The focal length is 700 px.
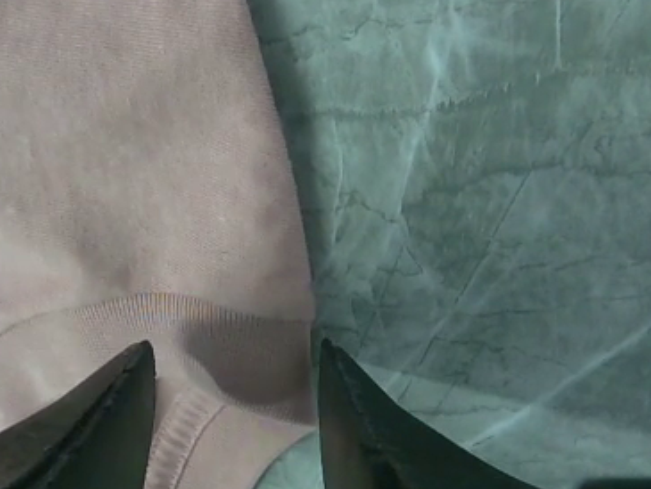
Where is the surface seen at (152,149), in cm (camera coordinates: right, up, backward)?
(-3.6, 2.0, -14.5)

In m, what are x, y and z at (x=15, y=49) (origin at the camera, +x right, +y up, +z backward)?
(-0.065, 0.041, -0.143)

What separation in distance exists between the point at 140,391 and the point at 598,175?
9.1cm

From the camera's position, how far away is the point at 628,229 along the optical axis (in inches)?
5.15

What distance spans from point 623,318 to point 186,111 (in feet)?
0.306

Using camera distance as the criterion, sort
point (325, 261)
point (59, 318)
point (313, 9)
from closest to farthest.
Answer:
point (313, 9), point (325, 261), point (59, 318)

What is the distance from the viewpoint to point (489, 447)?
0.157 metres

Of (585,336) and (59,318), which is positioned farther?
(59,318)

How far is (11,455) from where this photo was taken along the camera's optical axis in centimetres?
8.3

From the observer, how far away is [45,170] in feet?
0.501

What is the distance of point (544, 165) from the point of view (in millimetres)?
130

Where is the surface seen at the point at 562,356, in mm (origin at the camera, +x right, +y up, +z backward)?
(47, -22, -144)

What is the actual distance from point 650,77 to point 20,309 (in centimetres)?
14.6

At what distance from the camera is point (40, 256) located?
0.163 m

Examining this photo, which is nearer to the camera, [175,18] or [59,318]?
[175,18]

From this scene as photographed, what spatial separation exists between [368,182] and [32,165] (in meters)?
0.075

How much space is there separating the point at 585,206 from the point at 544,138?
15 mm

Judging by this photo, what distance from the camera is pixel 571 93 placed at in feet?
0.406

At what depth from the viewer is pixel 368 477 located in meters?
0.081

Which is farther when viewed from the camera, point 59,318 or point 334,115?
point 59,318

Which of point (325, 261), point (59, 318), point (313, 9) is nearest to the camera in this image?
point (313, 9)

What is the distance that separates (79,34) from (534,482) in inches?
5.36

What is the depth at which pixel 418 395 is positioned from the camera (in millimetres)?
156
